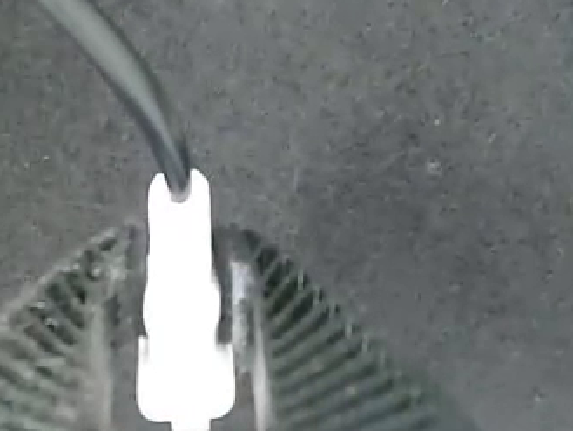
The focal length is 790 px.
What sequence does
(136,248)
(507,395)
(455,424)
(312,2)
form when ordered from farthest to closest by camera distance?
1. (507,395)
2. (312,2)
3. (136,248)
4. (455,424)

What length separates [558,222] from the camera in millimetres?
180

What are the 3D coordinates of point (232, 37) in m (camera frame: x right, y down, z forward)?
(-0.011, -0.038, 0.166)

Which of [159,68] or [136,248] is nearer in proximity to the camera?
[136,248]

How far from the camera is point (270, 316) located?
0.110 meters

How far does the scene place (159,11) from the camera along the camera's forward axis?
16.4 centimetres

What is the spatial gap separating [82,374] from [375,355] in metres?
0.036

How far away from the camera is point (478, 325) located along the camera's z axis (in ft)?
0.604

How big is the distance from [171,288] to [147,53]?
6.6 centimetres

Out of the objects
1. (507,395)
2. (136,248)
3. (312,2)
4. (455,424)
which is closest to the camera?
(455,424)

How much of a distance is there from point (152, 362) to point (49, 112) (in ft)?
0.230

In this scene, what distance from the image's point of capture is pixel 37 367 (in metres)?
0.097

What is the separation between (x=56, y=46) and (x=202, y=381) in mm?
82

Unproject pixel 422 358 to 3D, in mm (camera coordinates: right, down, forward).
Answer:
(31, 32, 185)

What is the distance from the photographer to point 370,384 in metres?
0.097

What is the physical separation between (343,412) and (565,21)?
0.114 metres

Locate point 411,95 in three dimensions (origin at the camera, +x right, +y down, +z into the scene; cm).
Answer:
(2.7, -2.6, 17.2)

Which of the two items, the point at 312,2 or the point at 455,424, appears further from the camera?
the point at 312,2

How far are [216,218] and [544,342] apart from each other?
0.079m

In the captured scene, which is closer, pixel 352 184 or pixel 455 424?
pixel 455 424

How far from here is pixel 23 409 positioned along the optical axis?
91 millimetres

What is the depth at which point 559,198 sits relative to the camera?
7.05 inches

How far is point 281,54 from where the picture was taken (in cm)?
16.8
